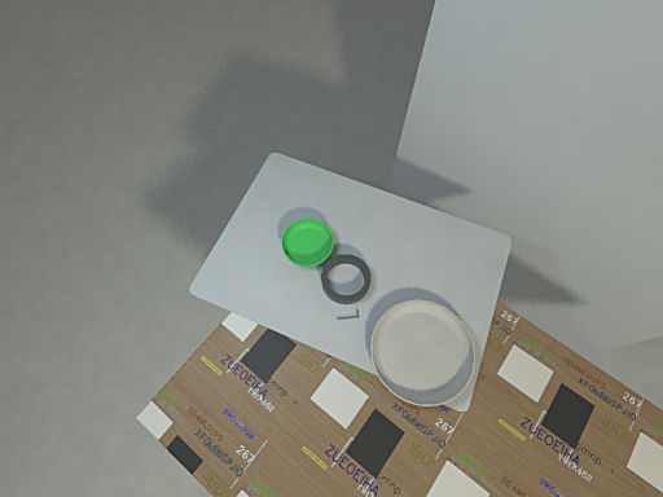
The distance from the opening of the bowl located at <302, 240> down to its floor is 22 mm.
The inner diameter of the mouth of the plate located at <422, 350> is 186 mm.
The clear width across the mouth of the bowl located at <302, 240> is 102 mm.
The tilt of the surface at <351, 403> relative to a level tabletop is 0°.
